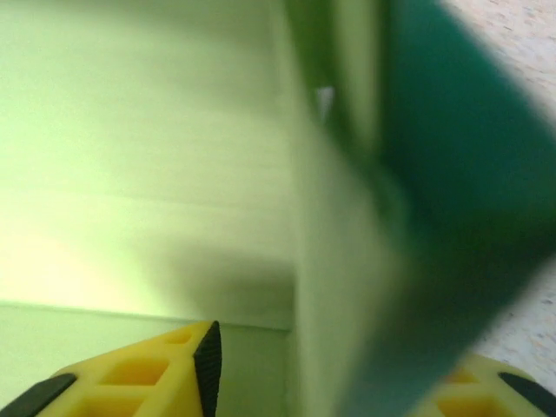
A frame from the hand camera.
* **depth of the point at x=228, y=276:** 120 millimeters.
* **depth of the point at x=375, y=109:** 134 millimeters.
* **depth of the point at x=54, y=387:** 60 millimeters.
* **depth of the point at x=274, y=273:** 121 millimeters.
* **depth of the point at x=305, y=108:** 136 millimeters.
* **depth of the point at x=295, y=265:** 122 millimeters.
